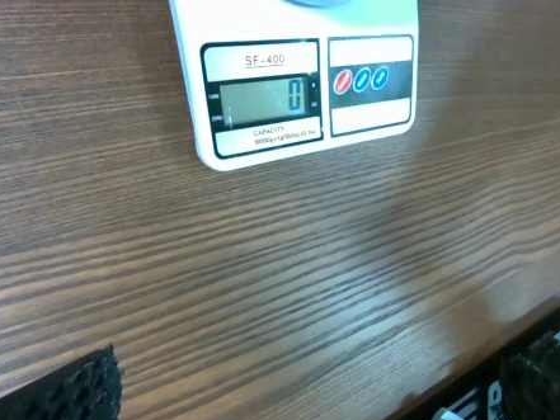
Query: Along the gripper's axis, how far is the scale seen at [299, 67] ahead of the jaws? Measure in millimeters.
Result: 164 mm ahead.
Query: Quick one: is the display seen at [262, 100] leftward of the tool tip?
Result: yes
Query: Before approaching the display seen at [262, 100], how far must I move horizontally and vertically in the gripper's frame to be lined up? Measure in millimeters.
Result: Move the gripper 30 mm left and 38 mm up.
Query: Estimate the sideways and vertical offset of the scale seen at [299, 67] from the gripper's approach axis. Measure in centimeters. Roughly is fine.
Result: In the gripper's own frame, pointing the fingers straight at the scale seen at [299, 67] calls for a shift of 1 cm left and 5 cm up.
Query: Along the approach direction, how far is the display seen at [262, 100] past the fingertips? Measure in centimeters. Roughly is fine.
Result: Still 15 cm.
